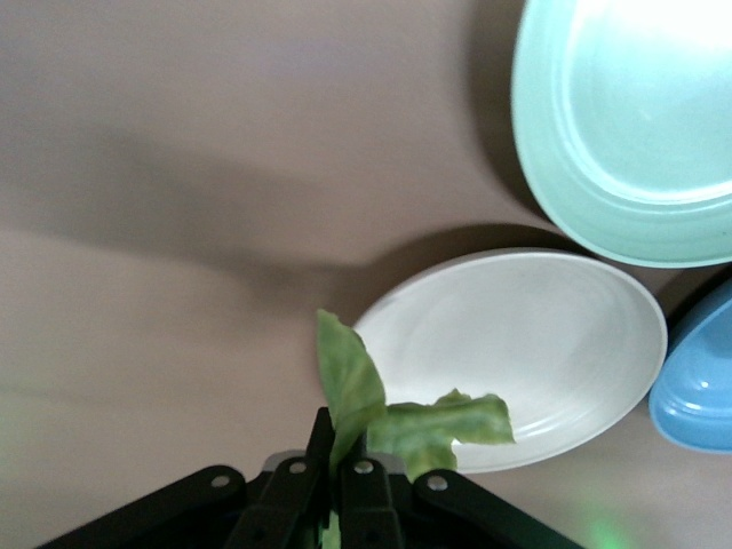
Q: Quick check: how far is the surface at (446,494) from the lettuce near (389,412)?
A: About 40 millimeters.
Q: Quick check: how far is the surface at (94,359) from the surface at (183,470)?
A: About 135 millimeters.
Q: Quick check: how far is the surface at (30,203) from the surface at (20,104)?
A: About 48 millimeters.
